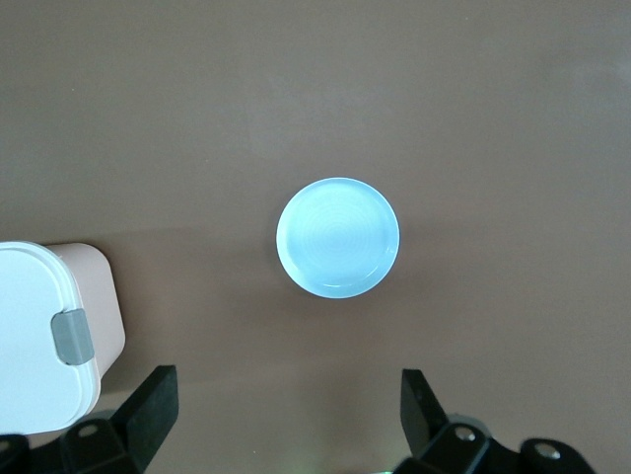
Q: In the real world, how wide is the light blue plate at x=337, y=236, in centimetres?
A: Best guess: 18.6 centimetres.
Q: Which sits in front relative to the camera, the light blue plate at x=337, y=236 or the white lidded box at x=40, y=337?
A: The white lidded box, it seems.
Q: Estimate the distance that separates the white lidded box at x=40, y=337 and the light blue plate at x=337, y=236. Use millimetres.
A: My estimate is 400 millimetres.
